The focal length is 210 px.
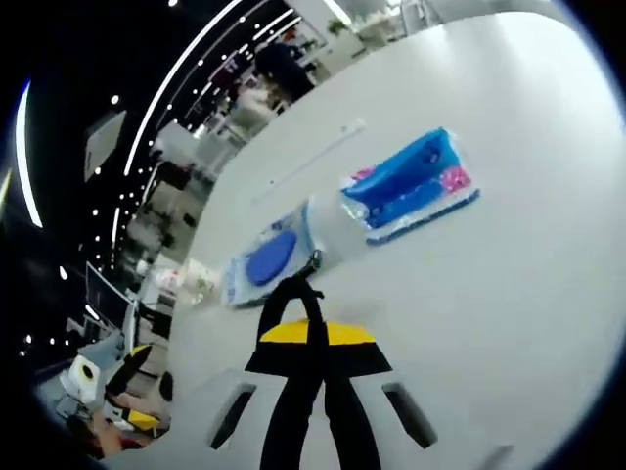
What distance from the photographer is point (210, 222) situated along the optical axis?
2.157 feet

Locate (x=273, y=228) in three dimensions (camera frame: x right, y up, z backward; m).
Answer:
(-0.073, 0.003, -0.339)

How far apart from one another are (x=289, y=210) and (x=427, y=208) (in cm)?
23.1

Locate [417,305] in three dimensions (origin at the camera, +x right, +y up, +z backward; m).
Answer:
(0.083, -0.063, -0.150)

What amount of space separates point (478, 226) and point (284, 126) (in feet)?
2.290

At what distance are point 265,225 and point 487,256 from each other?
0.345m

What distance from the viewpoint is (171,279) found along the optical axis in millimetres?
373

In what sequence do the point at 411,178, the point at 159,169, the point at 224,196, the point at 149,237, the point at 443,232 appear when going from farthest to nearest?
the point at 149,237 > the point at 159,169 > the point at 224,196 > the point at 411,178 > the point at 443,232

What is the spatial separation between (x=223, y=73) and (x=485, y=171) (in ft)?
10.680

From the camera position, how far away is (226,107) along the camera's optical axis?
271.9 cm

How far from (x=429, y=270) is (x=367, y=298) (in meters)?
0.064

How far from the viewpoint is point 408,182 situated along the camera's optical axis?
196 mm

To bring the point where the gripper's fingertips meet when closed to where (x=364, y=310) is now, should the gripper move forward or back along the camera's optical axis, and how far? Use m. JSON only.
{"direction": "forward", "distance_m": 0.051}

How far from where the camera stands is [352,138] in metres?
0.339

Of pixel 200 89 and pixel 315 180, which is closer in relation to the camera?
pixel 315 180

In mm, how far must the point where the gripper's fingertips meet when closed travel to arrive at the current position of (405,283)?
78

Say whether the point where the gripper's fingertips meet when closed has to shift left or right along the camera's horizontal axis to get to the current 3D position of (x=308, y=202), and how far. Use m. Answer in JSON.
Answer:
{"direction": "left", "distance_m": 0.023}

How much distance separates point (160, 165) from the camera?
2.592m

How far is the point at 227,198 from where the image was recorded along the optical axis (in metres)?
0.660

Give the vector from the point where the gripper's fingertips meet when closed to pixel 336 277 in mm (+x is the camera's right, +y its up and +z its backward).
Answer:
(10, 5, -91)

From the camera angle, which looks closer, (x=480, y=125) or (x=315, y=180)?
(x=480, y=125)

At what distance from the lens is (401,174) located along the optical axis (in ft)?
0.631

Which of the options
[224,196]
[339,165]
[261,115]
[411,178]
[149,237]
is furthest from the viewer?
[149,237]

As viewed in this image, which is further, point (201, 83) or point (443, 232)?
point (201, 83)

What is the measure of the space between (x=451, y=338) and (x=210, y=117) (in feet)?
12.263

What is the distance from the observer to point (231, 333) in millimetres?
288

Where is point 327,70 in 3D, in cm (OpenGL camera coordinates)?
(13.5, 218.8, -220.9)
